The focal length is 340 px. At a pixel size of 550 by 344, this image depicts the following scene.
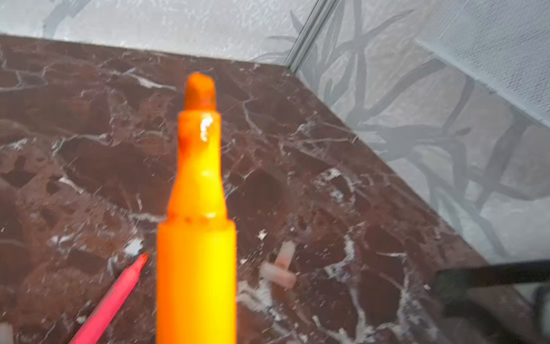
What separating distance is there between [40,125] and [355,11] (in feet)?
2.35

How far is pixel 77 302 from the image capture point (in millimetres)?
242

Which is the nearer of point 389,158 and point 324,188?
point 324,188

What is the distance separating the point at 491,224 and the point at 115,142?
67.1cm

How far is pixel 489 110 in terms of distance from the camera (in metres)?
0.70

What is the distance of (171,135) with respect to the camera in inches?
17.60

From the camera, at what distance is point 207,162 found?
60 millimetres

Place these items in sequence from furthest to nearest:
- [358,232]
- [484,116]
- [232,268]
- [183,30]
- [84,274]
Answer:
[484,116] > [183,30] > [358,232] > [84,274] > [232,268]

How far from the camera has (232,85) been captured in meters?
0.65

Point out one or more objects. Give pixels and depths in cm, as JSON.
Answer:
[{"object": "uncapped orange marker", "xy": [195, 305], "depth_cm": 5.7}]

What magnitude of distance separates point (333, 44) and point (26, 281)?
80.6 cm

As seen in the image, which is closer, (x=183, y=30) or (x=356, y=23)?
(x=183, y=30)

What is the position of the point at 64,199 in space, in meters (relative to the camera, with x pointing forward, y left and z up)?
(0.293, 0.205, -0.026)

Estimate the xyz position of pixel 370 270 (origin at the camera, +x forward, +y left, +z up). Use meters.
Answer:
(0.469, -0.113, -0.117)

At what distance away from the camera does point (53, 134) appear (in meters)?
0.34

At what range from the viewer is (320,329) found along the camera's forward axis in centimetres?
36.1

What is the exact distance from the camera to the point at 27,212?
10.39 inches

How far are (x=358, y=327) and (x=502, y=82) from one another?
1.524 ft
